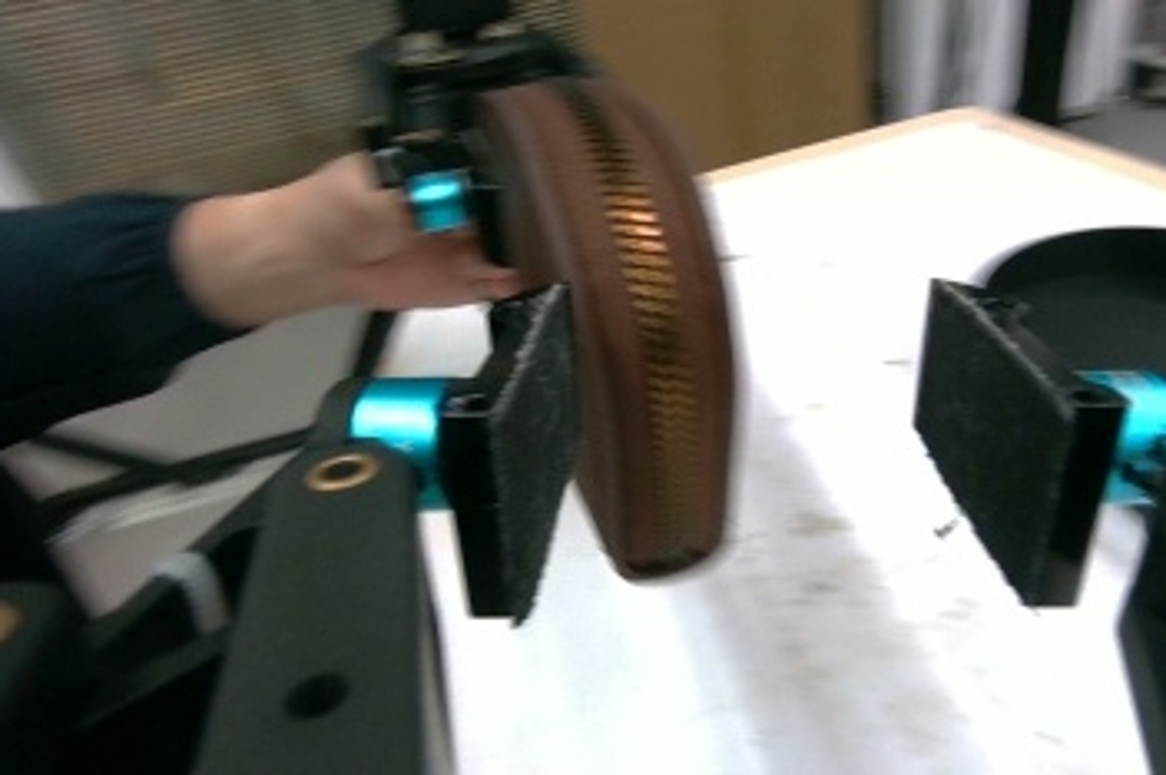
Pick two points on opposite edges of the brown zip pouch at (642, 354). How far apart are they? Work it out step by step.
Actual size ~ 9.9 cm
Endpoints: (559, 82), (705, 556)
Apparent size = sqrt((705 - 559)**2 + (556 - 82)**2) = 496 px
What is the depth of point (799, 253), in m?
0.48
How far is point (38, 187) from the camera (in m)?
1.93
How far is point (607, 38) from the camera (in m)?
1.74
